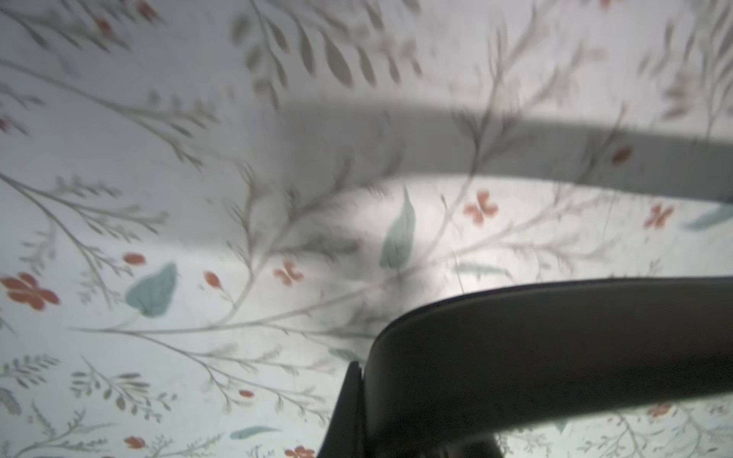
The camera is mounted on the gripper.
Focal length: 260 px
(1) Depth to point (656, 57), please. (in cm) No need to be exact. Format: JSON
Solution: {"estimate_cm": 9}
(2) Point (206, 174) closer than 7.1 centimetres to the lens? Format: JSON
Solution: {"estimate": false}
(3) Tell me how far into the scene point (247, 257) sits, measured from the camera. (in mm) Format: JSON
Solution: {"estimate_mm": 110}
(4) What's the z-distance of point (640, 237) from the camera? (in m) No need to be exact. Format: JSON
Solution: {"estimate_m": 0.12}
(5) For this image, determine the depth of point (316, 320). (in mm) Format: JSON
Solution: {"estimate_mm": 126}
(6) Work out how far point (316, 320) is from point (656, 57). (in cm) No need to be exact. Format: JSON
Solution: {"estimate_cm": 16}
